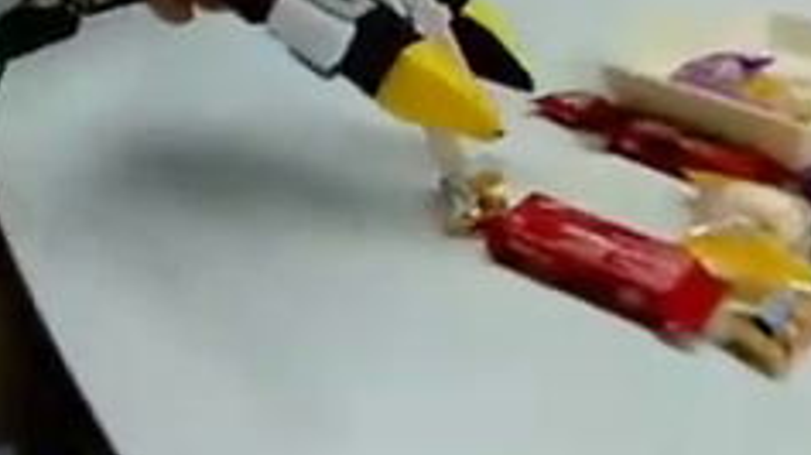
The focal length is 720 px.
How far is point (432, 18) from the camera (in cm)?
28.8
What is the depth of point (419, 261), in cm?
25.3
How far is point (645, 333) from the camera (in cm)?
21.8
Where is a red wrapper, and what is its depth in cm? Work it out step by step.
Position in the image: (586, 254)
Opposite edges: (503, 216), (716, 310)
Span in the image = sqrt((716 - 503)**2 + (310 - 216)**2) = 233 px
Physical span ~ 8.1 cm
Depth = focal length * physical span / span in the image = 720 * 8.1 / 233 = 25.0 cm
